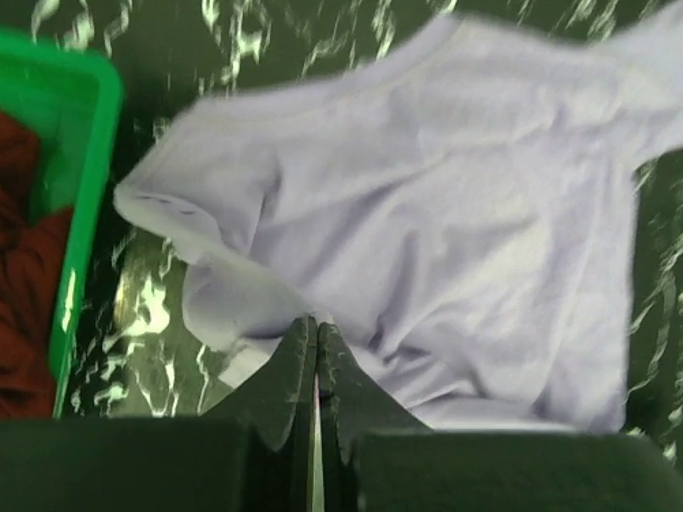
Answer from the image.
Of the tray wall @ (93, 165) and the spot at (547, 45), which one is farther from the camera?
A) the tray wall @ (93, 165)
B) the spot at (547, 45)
B
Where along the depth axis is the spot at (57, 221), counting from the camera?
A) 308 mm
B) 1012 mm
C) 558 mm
A
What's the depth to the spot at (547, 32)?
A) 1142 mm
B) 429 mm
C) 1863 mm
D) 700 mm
B
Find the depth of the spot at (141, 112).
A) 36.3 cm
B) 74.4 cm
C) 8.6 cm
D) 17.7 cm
A
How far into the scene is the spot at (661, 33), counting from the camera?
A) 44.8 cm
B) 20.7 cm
A
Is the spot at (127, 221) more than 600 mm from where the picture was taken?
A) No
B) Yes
A
